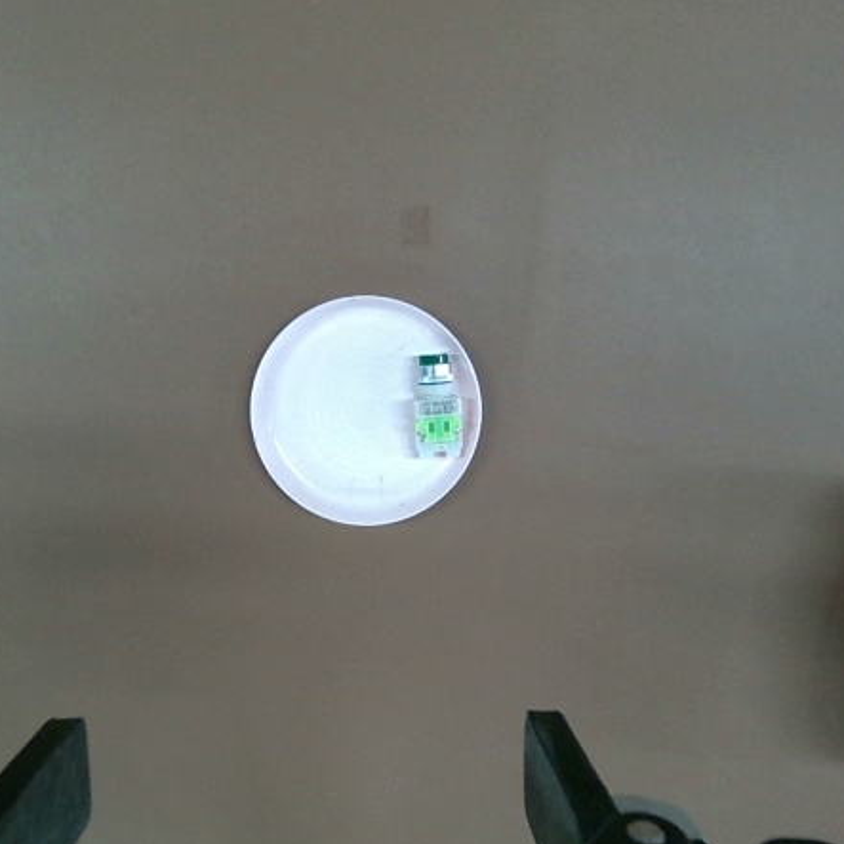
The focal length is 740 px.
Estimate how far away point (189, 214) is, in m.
0.585
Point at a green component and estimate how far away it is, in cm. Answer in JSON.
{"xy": [439, 431], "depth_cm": 57.8}
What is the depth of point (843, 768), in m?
0.646
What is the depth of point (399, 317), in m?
0.589
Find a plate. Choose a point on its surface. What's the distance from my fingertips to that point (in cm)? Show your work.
Where the fingertips would meet: at (312, 729), depth ≈ 16.4 cm
Plate: at (334, 393), depth ≈ 60.4 cm
Forward = object depth - fingertip depth = 60.4 - 16.4 = 44.0 cm
Right of the fingertips ≈ -0.9 cm
Down from the fingertips ≈ -10.9 cm
Distance = √(forward² + right² + down²) = √(44.0² + (-0.9)² + (-10.9)²) = 45.3 cm
